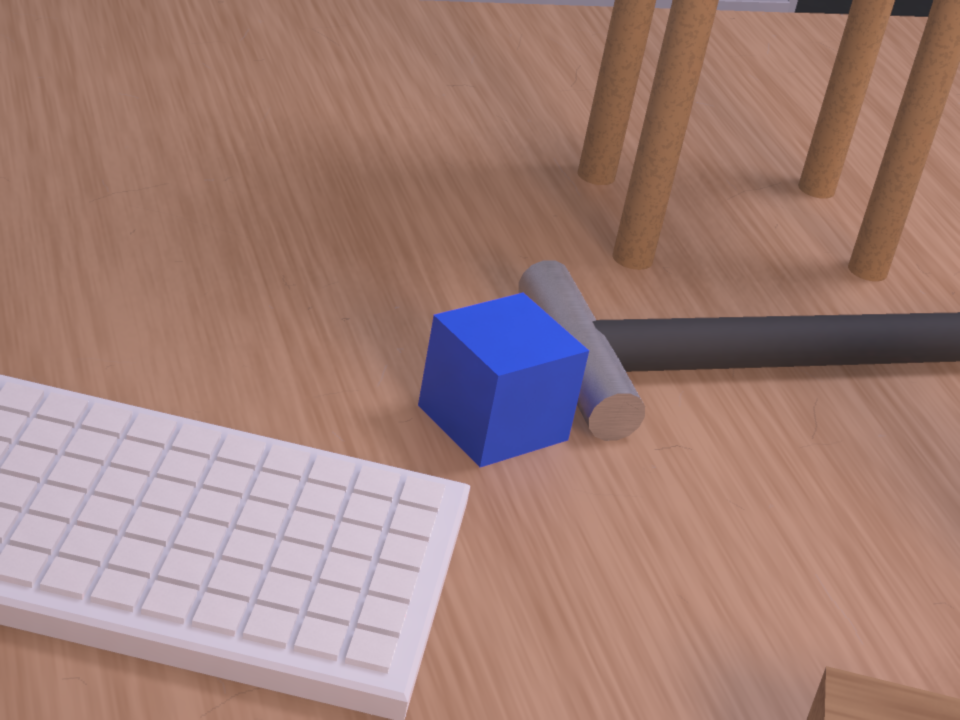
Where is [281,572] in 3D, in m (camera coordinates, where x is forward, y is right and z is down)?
(0.678, -0.075, 0.080)

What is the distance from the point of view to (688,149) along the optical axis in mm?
1063

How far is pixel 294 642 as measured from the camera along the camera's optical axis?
0.650 metres

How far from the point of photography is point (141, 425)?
73.5 centimetres

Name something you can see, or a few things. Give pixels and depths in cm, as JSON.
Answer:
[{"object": "hammer", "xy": [721, 344], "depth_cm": 85.3}]

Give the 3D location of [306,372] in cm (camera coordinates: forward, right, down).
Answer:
(81.4, -7.9, 0.6)

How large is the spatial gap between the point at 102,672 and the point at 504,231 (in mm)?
384

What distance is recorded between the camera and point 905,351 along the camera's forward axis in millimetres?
886

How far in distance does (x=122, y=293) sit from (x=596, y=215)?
272 mm

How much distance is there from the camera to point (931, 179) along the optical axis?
1.082m

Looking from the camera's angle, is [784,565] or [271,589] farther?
[784,565]

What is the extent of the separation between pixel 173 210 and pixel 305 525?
269mm

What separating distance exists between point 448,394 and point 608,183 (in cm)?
26.7

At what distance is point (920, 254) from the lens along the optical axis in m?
1.001

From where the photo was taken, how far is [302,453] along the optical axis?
0.737m

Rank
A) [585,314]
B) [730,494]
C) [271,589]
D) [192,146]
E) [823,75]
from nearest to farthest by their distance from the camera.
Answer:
[271,589]
[730,494]
[585,314]
[192,146]
[823,75]

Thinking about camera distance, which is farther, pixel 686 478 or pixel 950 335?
pixel 950 335

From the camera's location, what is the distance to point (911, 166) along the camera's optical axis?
0.928 m
